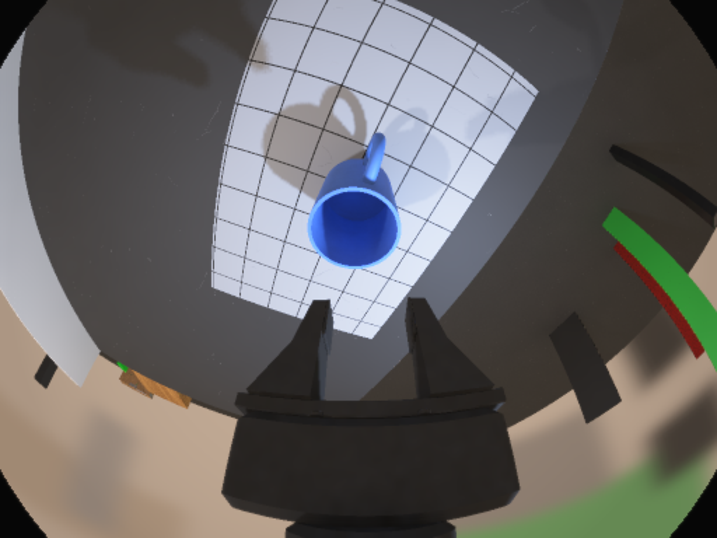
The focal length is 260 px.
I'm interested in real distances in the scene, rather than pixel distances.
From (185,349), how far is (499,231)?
676mm

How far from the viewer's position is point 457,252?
311 mm

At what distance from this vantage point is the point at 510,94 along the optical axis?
185 millimetres

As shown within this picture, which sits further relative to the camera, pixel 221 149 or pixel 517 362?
pixel 517 362

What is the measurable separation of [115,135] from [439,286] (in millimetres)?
511

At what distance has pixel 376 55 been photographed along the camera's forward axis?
0.176 m

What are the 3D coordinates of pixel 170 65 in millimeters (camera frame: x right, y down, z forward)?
(-208, -224, 161)

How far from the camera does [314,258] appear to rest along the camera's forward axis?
1.055 ft

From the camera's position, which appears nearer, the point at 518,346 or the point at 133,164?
the point at 133,164

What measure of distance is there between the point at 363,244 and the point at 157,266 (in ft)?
1.176

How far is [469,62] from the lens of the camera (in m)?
0.171

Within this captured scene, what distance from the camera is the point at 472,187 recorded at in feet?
0.836

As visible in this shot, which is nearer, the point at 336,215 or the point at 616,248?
the point at 336,215

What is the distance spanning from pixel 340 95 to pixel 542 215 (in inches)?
54.72

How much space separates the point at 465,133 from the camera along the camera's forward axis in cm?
21.9

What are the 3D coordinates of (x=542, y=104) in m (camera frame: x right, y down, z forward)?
(0.199, -0.178, 0.185)

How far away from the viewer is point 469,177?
24.8 cm

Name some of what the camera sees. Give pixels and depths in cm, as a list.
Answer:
- mug (353,215): 27.8 cm
